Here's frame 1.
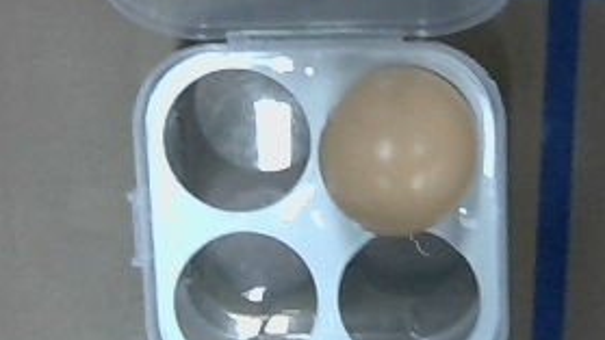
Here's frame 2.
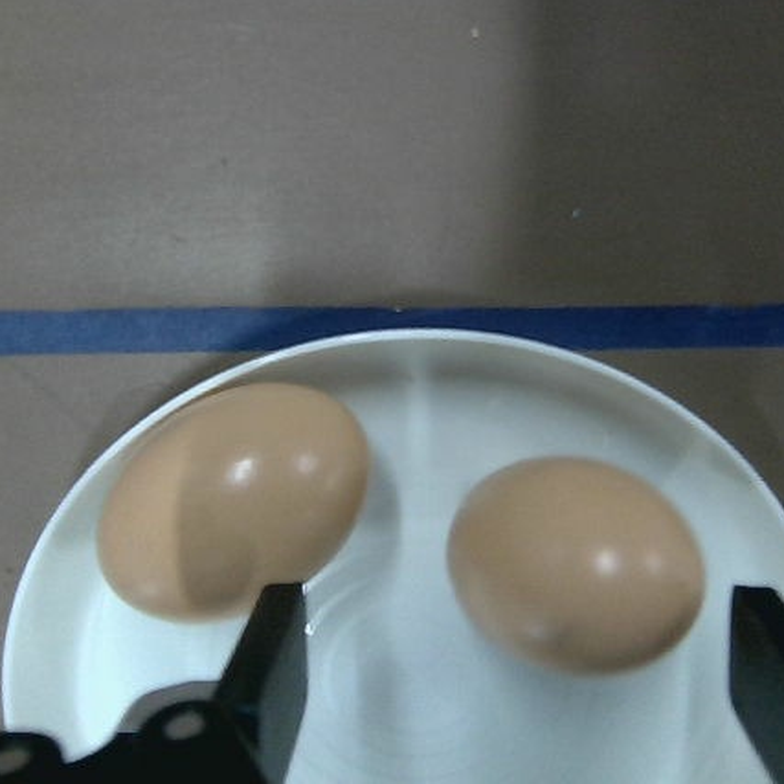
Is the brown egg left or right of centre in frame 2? right
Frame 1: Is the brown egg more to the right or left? right
